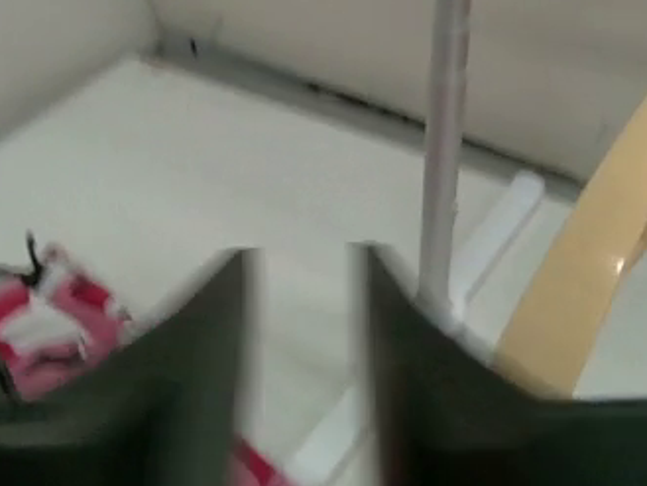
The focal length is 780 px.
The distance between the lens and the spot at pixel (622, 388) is 0.598m.
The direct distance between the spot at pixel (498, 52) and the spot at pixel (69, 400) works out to 0.710m.
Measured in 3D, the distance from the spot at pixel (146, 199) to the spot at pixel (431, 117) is 0.423m.
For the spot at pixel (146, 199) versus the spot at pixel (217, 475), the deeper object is the spot at pixel (146, 199).
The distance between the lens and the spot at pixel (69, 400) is 0.080m.
